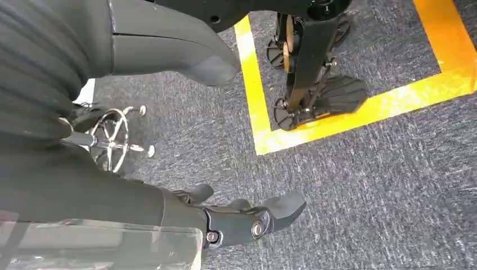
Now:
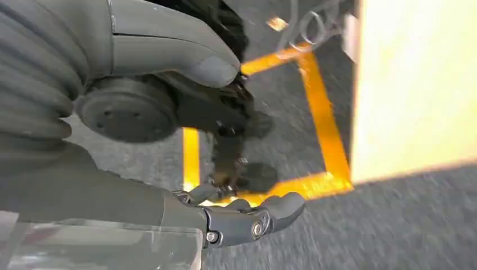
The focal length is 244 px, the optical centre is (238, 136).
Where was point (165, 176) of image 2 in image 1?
[227, 110]
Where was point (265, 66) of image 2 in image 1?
out of view
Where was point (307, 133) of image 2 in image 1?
[404, 25]
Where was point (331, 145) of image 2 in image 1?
[445, 34]
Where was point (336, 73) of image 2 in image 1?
out of view
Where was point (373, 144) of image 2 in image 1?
out of view
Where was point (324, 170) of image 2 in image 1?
[437, 69]
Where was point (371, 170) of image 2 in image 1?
out of view
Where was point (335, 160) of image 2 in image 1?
[454, 53]
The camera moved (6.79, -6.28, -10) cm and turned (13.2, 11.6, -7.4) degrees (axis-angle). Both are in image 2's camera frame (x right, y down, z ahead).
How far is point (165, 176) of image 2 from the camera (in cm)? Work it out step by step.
Same point in image 1: (227, 110)
Lens distortion: small
Without the rotation = (227, 110) rotated by (-13.2, -11.6, 7.4) degrees = (176, 162)
Shift in y = 162 - 176 = -14 px
Pixels from centre = 162 - 136 = 26 px
Depth = (focal length * move down - pixels from centre * move ahead) / shift = (244 * (-6.28) - 26 * (-10)) / (-14) = (-1532.32 - (-260)) / (-14) = -1272.32 / (-14) = 90.9 cm
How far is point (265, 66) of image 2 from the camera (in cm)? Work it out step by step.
Same point in image 1: out of view, so can't triangulate
Depth by eye ≈ 95.8 cm
